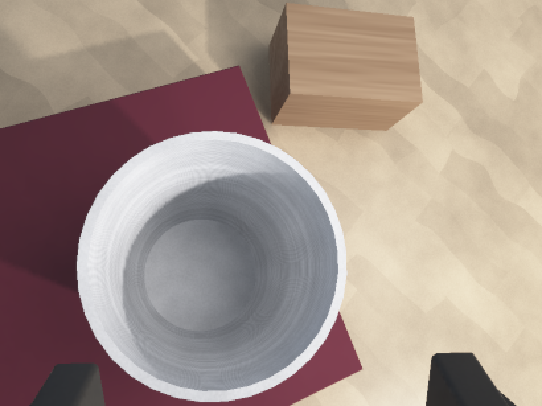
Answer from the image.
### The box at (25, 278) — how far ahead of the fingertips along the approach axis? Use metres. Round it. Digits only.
0.11

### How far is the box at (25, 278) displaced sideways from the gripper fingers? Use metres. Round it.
left: 0.11

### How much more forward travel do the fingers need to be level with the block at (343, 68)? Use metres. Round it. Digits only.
0.20

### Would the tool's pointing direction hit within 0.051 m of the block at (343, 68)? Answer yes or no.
No.

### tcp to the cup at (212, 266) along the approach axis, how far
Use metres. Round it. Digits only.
0.13

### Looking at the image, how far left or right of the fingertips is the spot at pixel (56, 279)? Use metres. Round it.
left: 0.09

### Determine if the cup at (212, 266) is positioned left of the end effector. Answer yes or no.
Yes.

